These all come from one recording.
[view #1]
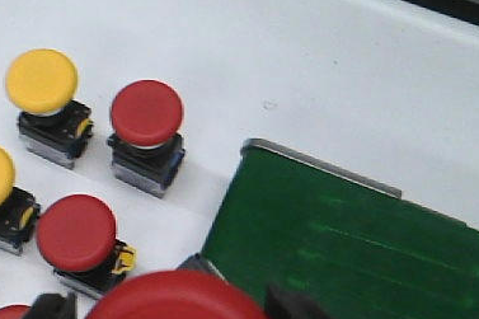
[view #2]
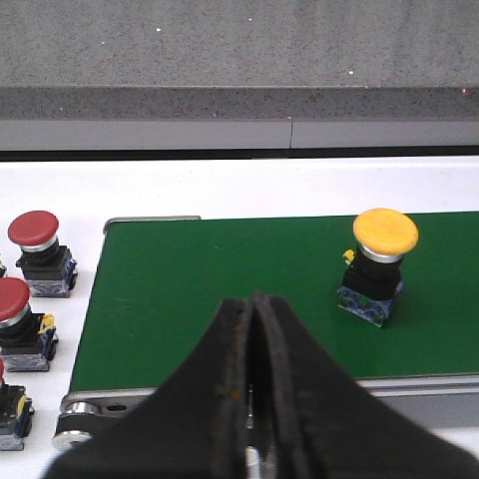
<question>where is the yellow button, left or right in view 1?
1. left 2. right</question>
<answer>1. left</answer>
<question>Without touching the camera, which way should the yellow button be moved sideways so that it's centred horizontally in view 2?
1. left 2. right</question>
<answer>1. left</answer>
